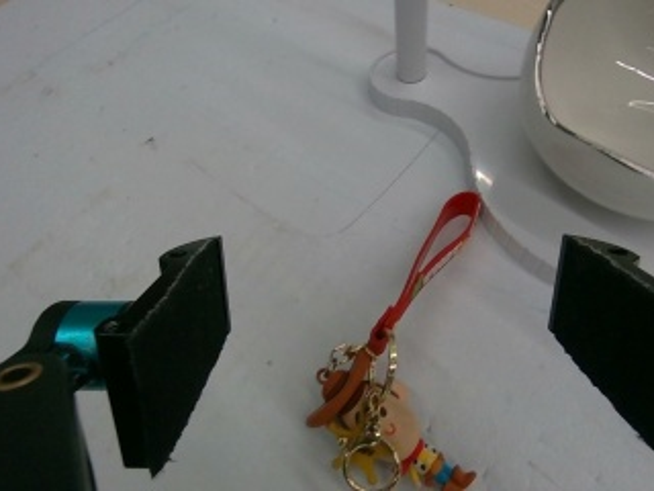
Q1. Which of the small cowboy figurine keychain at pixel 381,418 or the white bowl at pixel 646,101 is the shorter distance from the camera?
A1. The small cowboy figurine keychain.

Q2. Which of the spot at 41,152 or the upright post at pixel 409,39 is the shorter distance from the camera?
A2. The upright post at pixel 409,39.

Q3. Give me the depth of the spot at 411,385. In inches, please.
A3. Approx. 8.1 in.

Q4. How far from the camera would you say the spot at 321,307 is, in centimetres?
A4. Approx. 23.2 cm.

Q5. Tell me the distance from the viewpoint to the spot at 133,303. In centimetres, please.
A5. Approx. 7.4 cm.

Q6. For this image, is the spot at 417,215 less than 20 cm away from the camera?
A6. No.

